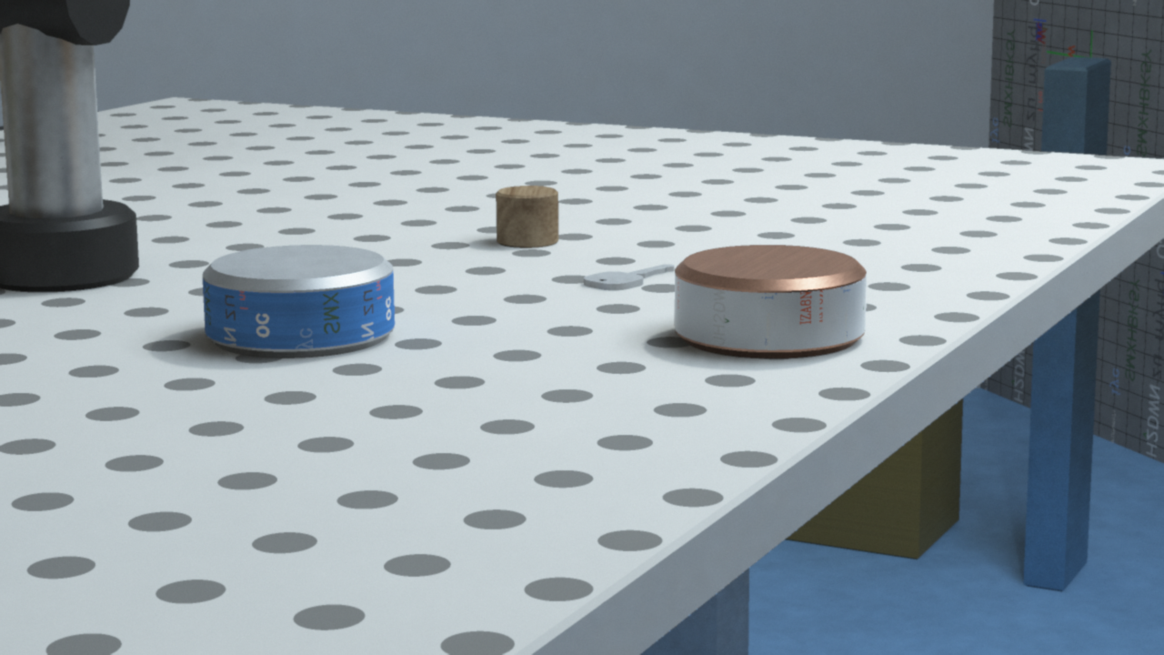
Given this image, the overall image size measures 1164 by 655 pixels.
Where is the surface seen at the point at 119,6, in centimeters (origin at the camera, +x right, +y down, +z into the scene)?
(-23.1, -16.0, 108.8)

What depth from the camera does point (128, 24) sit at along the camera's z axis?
346.2 centimetres

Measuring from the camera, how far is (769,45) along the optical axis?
393.6cm

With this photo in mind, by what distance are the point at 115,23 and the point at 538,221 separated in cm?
24.7

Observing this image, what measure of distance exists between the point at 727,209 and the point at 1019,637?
73.00 inches

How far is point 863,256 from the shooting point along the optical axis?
1149mm

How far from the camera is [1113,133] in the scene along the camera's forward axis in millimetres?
3818

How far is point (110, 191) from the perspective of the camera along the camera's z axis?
4.486 ft

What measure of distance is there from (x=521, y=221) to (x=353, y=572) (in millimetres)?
515

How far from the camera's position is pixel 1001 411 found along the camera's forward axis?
411.5 cm

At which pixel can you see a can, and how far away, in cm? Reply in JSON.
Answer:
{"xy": [298, 301], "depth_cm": 93.7}

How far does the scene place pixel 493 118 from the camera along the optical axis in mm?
1676

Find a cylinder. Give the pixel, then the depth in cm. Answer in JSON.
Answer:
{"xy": [526, 216], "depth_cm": 117.4}

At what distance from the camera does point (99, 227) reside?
1.080 m

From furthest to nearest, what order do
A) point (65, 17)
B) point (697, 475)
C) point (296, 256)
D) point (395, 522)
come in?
point (65, 17)
point (296, 256)
point (697, 475)
point (395, 522)

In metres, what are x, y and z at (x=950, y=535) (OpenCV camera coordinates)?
(0.580, 0.327, 3.419)

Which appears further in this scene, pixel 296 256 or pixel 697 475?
pixel 296 256

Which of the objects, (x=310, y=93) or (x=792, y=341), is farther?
(x=310, y=93)

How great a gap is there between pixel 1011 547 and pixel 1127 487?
39.1cm
